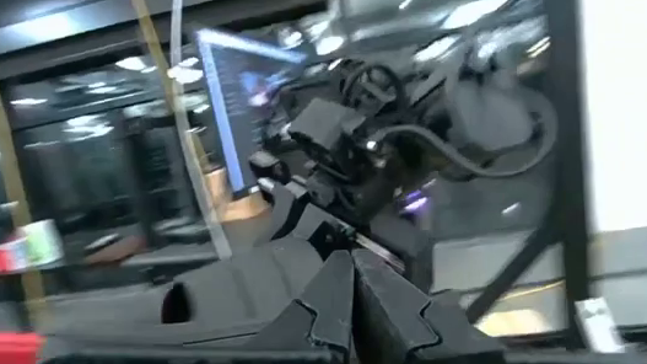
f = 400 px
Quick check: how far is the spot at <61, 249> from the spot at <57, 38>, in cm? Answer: 205.4 centimetres
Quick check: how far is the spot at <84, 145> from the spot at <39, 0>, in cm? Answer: 120.3 centimetres
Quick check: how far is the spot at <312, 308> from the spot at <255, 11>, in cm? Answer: 341.8 centimetres
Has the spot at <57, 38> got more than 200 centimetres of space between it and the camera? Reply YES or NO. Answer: YES
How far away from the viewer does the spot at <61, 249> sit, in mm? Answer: 2215 millimetres
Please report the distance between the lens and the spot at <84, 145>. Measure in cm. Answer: 354.0 centimetres
